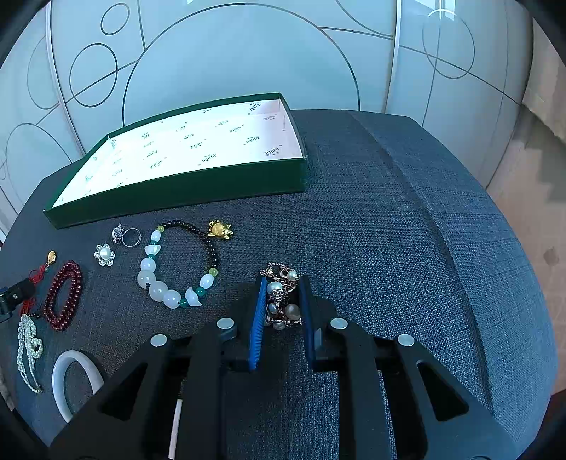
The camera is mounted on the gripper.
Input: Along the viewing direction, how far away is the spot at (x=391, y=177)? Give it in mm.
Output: 201 mm
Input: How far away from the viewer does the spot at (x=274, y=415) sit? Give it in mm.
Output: 81 mm
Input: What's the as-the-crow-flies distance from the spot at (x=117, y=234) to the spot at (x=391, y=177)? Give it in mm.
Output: 266 mm
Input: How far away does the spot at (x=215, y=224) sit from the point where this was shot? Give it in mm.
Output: 160 mm
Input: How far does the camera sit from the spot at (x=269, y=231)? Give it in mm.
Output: 160 mm
